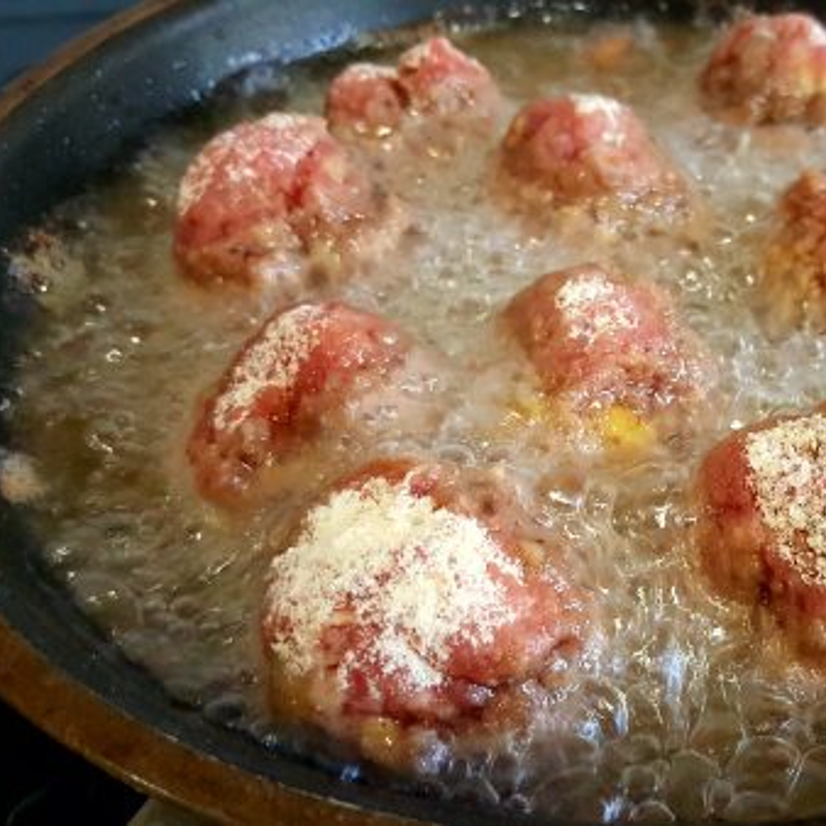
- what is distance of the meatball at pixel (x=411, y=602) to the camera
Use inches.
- About 11.6in from the camera.
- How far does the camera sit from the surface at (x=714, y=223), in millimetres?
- I'd estimate 390mm.
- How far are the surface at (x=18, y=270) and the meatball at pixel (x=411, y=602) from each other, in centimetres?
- They're about 12.2cm apart.
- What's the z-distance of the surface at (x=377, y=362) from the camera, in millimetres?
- Roughly 339mm.
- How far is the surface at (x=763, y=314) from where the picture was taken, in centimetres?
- That's 37.1cm.
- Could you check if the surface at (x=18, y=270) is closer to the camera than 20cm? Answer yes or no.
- No
